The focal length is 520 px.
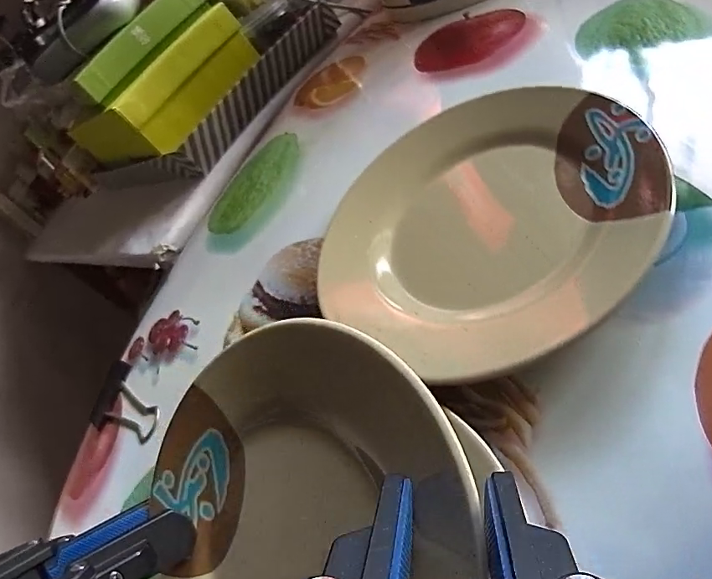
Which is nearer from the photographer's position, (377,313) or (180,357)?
(377,313)

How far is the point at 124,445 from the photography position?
0.279 metres

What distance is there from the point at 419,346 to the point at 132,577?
130 millimetres

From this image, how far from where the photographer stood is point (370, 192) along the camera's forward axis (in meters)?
0.240

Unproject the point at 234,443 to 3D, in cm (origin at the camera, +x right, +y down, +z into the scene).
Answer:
(-4.5, 5.4, 17.8)

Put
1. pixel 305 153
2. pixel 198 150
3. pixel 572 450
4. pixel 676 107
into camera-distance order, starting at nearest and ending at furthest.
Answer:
pixel 572 450
pixel 676 107
pixel 305 153
pixel 198 150

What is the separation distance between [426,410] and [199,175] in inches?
14.60

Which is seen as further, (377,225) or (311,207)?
(311,207)

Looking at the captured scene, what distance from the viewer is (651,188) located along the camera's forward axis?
0.494 ft

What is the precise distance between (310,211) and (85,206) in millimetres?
572

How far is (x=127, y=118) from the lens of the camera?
41.1 centimetres

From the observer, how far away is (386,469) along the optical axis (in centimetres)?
13.8

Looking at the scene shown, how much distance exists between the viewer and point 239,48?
0.465 m

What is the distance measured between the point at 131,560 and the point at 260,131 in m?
0.382

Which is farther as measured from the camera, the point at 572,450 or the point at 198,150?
the point at 198,150

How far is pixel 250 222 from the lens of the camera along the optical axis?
1.069ft

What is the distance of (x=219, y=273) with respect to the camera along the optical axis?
316 mm

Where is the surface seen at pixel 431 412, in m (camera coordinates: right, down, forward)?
(0.018, 0.030, 0.122)

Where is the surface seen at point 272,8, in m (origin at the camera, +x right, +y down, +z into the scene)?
(-0.095, -0.290, 0.473)

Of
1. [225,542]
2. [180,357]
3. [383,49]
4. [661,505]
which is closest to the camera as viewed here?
[661,505]

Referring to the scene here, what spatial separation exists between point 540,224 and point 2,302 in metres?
1.044

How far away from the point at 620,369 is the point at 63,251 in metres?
0.719

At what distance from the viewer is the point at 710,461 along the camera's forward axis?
111 millimetres
